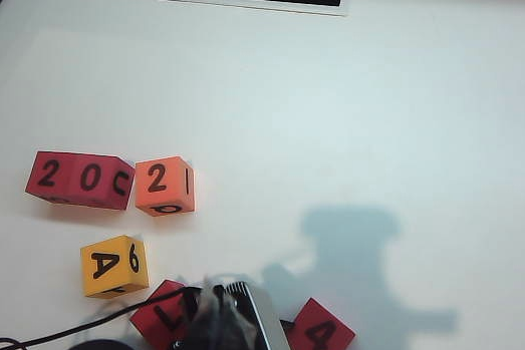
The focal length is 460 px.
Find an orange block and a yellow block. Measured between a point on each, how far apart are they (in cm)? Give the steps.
Orange block: at (163, 181), depth ≈ 49.5 cm
Yellow block: at (113, 262), depth ≈ 47.0 cm
Offset in the image plane ≈ 9.2 cm
Depth offset = 49.5 - 47.0 = 2.5 cm
Total distance = √(offset in the image plane² + depth offset²) = √(9.2² + 2.5²) = 9.5 cm
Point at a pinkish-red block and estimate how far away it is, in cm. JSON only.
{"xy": [319, 337], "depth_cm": 41.0}
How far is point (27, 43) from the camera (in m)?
0.675
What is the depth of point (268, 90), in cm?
57.4
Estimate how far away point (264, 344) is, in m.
0.271
